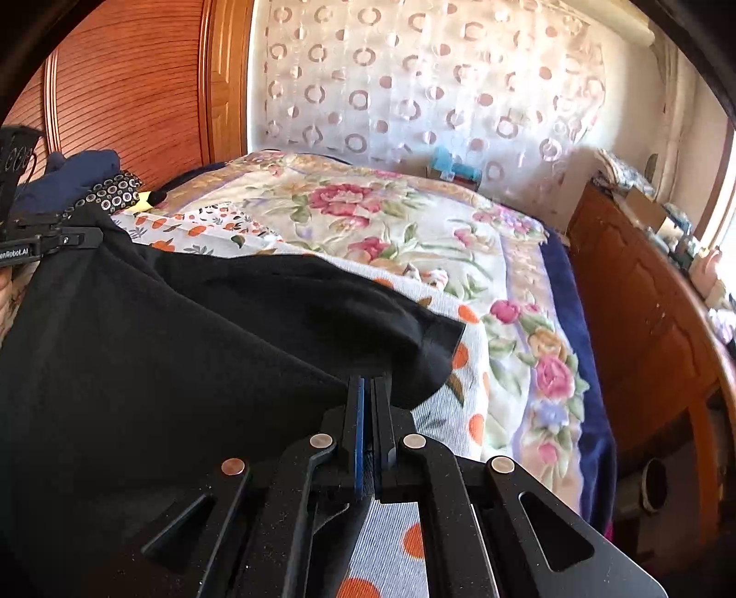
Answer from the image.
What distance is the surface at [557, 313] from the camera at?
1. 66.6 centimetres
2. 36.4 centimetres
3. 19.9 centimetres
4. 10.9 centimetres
1
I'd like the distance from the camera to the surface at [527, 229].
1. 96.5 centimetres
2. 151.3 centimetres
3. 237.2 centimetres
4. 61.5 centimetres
1
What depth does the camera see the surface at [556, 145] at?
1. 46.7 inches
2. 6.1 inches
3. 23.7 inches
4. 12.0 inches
1
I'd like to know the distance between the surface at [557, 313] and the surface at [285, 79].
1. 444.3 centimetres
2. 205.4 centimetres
2
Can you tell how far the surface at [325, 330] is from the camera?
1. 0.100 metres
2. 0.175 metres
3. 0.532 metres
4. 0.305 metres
2
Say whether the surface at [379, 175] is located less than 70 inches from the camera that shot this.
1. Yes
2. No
1
